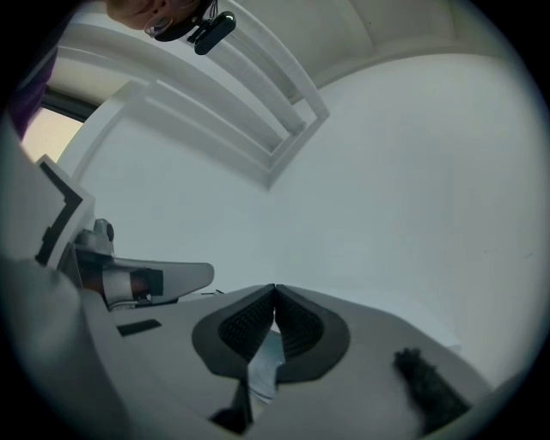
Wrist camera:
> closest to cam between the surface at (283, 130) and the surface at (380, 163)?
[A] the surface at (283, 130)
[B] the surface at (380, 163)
B
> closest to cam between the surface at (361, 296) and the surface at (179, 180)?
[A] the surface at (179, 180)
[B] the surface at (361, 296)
B
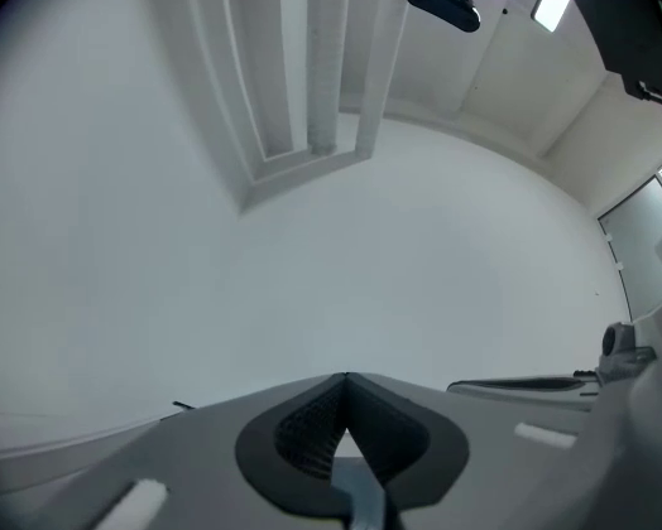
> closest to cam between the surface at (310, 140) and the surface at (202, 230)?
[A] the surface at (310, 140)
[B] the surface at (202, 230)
B
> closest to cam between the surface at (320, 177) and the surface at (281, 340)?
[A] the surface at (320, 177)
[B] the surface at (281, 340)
B
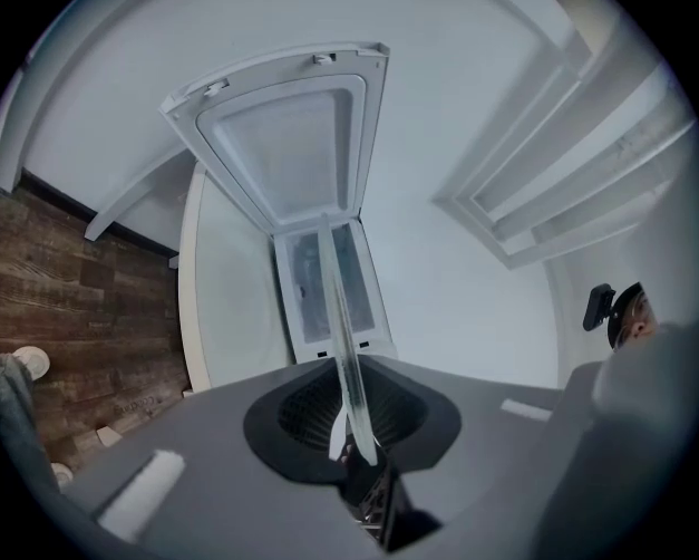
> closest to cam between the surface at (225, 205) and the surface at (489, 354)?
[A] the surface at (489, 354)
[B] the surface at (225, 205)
B
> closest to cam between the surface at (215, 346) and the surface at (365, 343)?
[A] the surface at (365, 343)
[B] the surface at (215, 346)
B
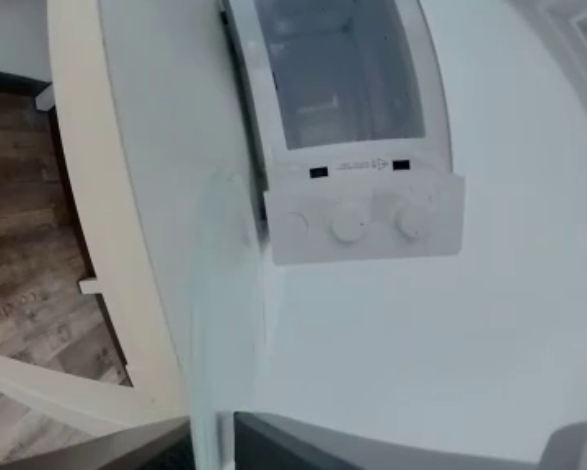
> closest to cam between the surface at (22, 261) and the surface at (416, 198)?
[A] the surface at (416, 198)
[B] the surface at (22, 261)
A
